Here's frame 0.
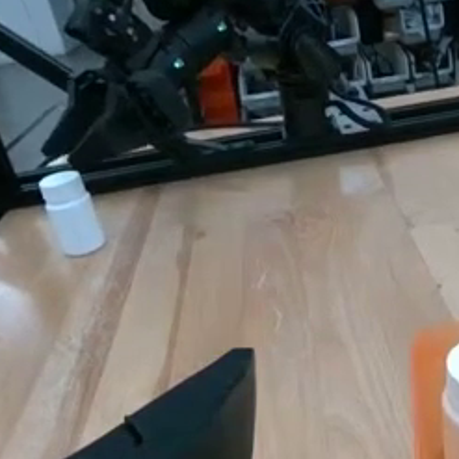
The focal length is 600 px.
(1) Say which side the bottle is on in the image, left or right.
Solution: Left
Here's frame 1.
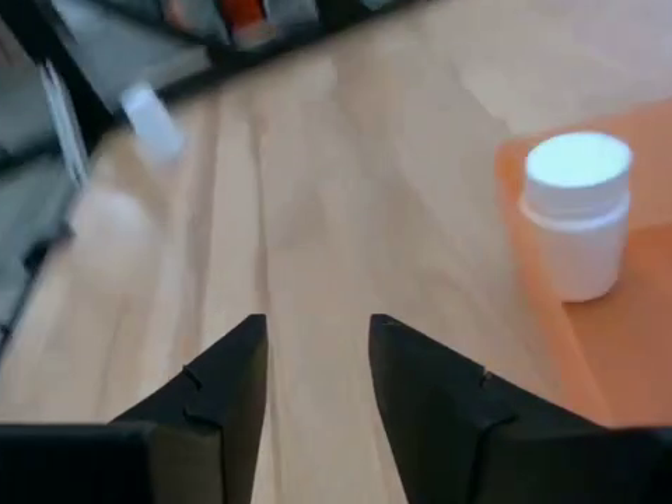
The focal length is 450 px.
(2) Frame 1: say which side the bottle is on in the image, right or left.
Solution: Right
